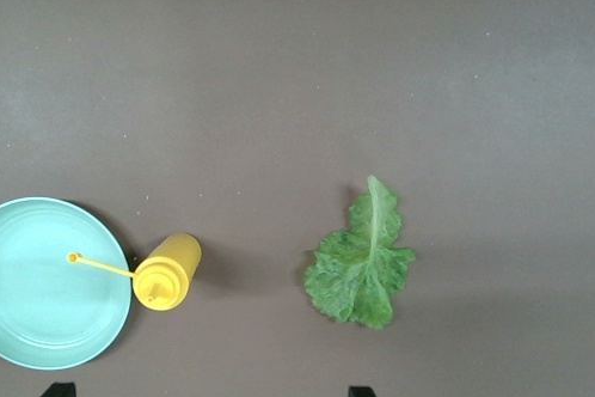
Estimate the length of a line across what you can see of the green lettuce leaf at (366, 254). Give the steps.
Physical size ~ 15.8 cm
Endpoints: (337, 321), (393, 193)
Size in pixels = sqrt((393 - 337)**2 + (321 - 193)**2) = 140 px
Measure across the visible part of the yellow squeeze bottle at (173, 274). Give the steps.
Physical size ~ 4.3 cm
Endpoints: (151, 254), (187, 288)
Size in pixels = sqrt((187 - 151)**2 + (288 - 254)**2) = 50 px
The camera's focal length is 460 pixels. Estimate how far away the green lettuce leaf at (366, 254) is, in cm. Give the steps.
Depth = focal length * physical size / size in pixels = 460 * 15.8 / 140 = 51.9 cm
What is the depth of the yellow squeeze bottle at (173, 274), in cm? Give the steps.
Depth = focal length * physical size / size in pixels = 460 * 4.3 / 50 = 39.6 cm
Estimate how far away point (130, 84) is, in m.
0.506
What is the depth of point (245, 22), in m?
0.496
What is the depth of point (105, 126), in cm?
51.3
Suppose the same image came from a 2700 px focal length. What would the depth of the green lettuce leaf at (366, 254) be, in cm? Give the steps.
Depth = focal length * physical size / size in pixels = 2700 * 15.8 / 140 = 304.7 cm
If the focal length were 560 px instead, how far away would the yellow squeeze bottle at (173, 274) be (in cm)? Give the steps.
Depth = focal length * physical size / size in pixels = 560 * 4.3 / 50 = 48.2 cm
